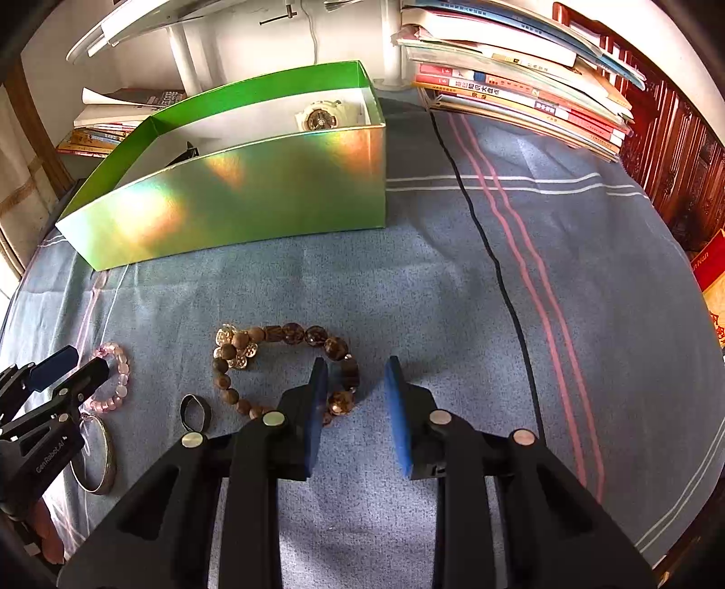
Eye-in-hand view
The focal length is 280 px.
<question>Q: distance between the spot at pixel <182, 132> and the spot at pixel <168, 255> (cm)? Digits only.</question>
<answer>20.4</answer>
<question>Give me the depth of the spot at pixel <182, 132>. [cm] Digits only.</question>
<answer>25.6</answer>
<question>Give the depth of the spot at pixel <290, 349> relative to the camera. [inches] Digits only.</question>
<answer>5.4</answer>
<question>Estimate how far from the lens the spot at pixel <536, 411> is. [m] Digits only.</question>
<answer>0.110</answer>
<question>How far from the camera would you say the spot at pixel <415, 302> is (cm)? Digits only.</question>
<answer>14.7</answer>
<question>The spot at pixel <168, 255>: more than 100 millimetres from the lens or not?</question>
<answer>Yes.</answer>
